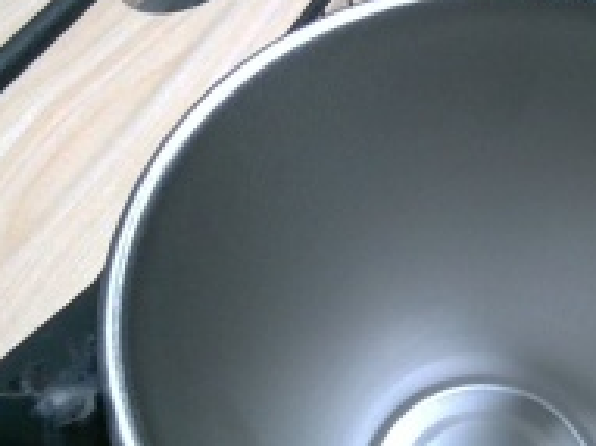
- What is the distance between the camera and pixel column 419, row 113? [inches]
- It's roughly 3.6 inches from the lens.
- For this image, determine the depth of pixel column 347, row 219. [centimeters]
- 10.1 centimeters from the camera.
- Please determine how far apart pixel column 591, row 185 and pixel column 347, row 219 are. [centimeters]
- Roughly 3.6 centimeters in a straight line.
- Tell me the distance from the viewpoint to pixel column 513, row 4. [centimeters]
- Pixel column 513, row 4 sits about 7.9 centimeters away.
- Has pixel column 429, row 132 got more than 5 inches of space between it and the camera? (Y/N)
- N
